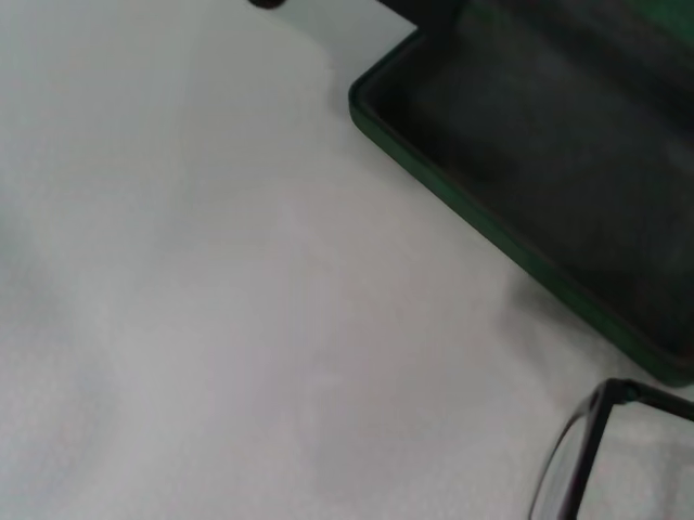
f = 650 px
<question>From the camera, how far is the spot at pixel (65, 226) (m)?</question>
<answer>0.250 metres.</answer>
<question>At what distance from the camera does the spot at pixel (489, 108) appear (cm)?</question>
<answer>25.0 centimetres.</answer>
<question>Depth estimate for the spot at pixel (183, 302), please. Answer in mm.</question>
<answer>237 millimetres.</answer>
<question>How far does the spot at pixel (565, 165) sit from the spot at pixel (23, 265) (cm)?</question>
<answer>20.3 centimetres.</answer>
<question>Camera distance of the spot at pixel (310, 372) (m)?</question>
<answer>0.225 metres.</answer>
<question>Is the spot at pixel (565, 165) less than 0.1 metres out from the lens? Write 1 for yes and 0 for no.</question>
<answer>0</answer>
